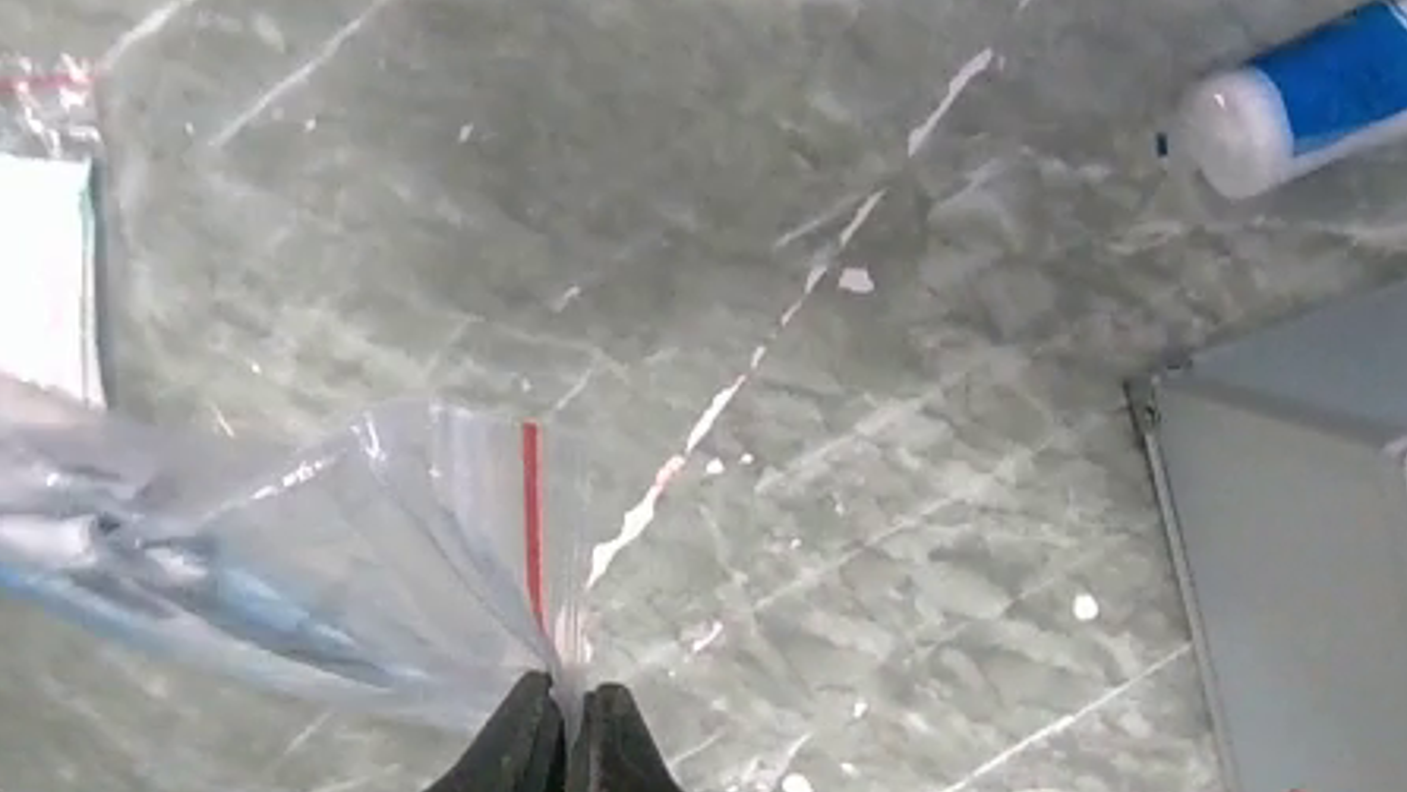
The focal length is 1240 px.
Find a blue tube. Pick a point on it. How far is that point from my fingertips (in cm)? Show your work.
Where the fingertips would meet: pixel (597, 693), depth ≈ 14.9 cm
Blue tube: pixel (1373, 55), depth ≈ 28.0 cm
Forward = object depth - fingertip depth = 28.0 - 14.9 = 13.1 cm
Right of the fingertips ≈ 17.4 cm
Down from the fingertips ≈ -13.0 cm
Total distance = √(forward² + right² + down²) = √(13.1² + 17.4² + (-13.0)²) = 25.4 cm
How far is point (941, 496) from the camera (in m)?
0.336
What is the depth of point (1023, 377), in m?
0.327
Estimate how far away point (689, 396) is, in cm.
32.6
